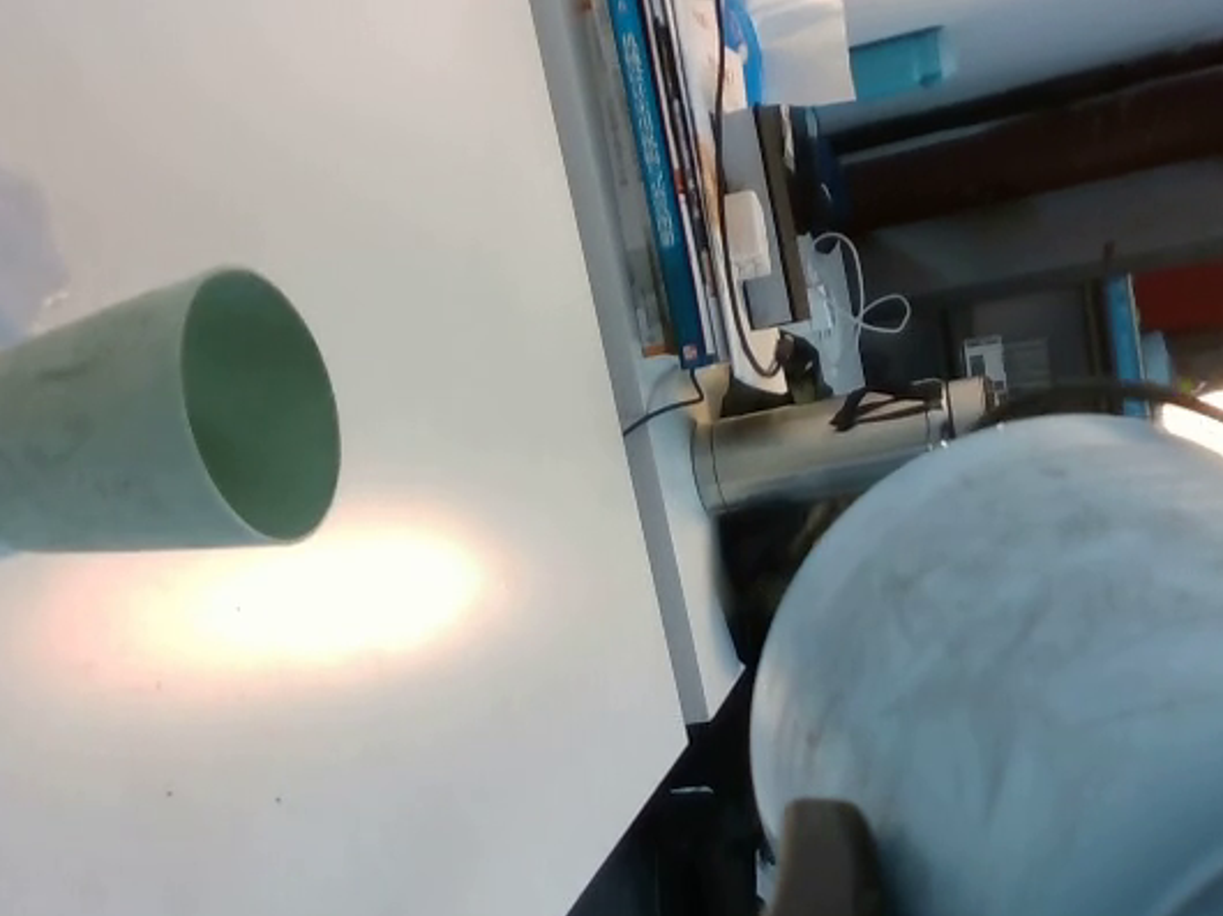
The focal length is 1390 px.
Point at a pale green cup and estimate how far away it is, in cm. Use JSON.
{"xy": [158, 418], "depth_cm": 35.4}
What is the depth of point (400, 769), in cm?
60.0
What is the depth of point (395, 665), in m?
0.613
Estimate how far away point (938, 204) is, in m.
2.476
